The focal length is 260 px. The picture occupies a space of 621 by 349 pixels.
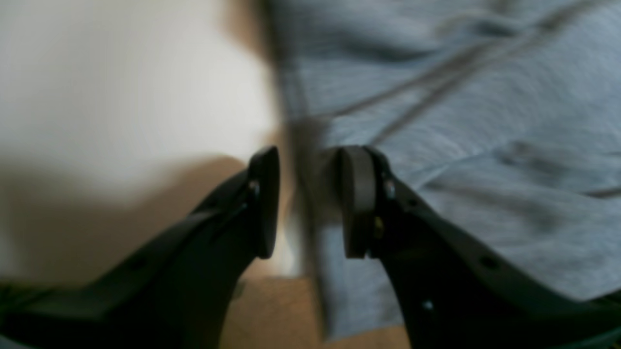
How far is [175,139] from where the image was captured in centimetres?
14.5

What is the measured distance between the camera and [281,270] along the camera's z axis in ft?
0.497

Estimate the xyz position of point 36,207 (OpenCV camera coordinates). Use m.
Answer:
(-0.162, 0.017, 0.150)

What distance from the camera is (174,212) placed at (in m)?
0.149

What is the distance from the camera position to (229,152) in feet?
0.476

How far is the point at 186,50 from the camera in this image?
5.58 inches

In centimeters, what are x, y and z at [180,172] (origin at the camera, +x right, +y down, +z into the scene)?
(-7.5, -0.3, 14.7)

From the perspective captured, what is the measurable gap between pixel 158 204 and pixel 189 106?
0.058 metres

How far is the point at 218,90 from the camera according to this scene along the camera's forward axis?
5.63 inches

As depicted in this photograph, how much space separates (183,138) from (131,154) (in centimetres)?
3.1

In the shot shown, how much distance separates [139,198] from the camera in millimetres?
149

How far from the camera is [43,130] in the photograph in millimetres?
146

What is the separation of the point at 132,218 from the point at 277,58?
121mm

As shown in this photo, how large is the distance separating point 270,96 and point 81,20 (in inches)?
4.43

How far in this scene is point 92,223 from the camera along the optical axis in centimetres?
15.0

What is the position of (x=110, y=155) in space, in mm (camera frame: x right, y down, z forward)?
(-115, -12, 146)

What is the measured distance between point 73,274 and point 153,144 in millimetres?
90
